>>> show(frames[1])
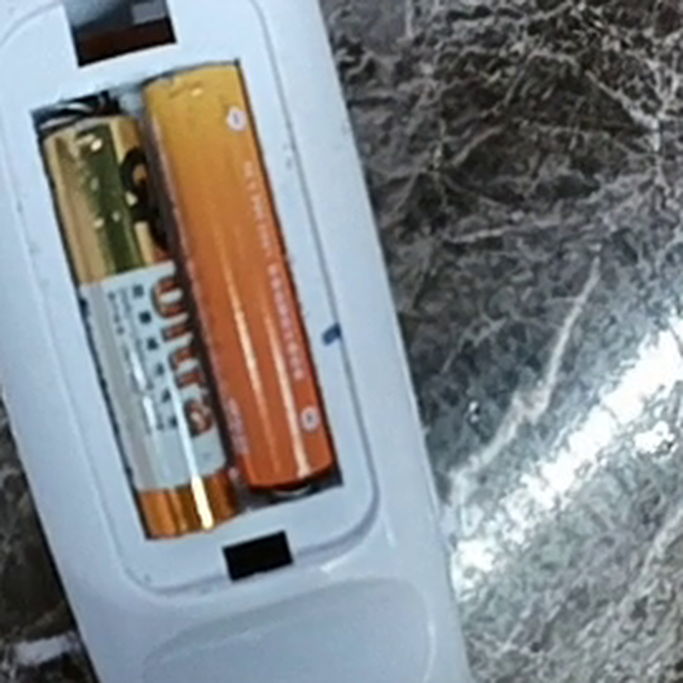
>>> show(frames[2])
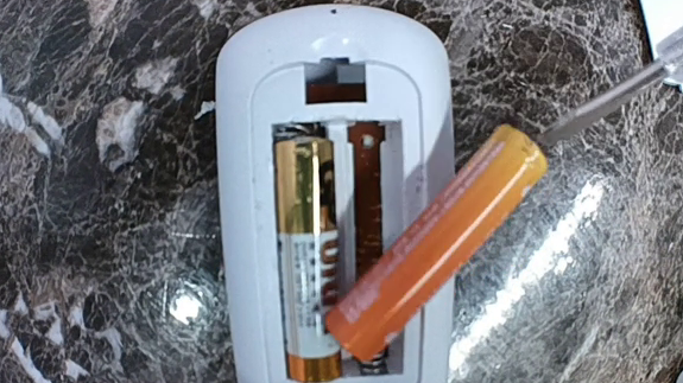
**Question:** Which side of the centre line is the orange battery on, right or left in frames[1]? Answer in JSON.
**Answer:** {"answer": "left"}

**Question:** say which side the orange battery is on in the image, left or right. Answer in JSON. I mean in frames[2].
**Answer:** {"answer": "right"}

